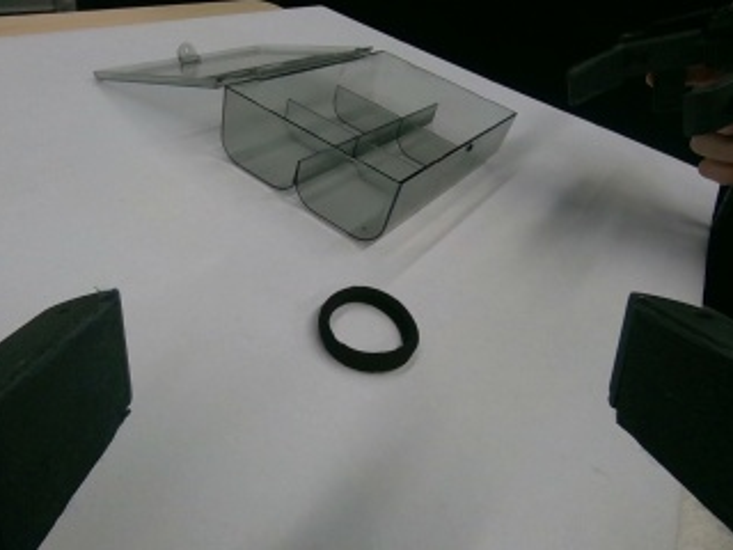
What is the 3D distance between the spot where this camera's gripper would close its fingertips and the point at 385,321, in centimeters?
12.6

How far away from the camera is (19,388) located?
58 mm

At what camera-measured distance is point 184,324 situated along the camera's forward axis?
0.203 metres

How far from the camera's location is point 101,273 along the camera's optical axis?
0.210 metres

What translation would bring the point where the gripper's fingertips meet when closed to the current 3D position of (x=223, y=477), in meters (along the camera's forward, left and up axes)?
(0.048, 0.048, -0.060)

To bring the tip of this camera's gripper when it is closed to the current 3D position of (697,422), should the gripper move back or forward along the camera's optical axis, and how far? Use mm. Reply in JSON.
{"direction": "back", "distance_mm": 45}

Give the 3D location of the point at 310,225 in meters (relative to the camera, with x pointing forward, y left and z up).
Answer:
(0.279, 0.032, 0.028)

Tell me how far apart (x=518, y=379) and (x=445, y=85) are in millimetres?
252

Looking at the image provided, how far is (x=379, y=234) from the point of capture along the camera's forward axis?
0.270 meters

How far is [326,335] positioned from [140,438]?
0.274 feet

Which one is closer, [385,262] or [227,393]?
[227,393]

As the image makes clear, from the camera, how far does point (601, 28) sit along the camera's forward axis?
0.580 metres

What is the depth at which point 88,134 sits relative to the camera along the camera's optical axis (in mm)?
286

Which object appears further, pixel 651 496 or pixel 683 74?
pixel 683 74

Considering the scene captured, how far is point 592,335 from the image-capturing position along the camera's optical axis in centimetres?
27.6

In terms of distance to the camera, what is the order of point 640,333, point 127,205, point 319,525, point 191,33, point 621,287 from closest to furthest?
point 640,333 → point 319,525 → point 127,205 → point 621,287 → point 191,33

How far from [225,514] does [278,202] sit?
0.177m

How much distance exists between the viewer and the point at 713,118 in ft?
0.853

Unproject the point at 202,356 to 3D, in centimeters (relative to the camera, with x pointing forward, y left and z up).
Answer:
(19.4, 6.6, -3.3)

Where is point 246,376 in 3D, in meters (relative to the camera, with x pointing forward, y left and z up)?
(0.193, 0.048, -0.040)

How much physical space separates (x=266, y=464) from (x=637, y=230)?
13.21 inches

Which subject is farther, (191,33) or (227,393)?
(191,33)

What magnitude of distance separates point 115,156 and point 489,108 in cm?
26.7

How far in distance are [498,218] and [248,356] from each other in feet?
0.686

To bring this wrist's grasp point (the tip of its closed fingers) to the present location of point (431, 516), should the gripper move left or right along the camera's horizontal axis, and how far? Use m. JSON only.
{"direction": "right", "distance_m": 0.022}

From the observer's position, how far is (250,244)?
252 mm

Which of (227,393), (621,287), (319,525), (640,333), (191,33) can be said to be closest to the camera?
(640,333)
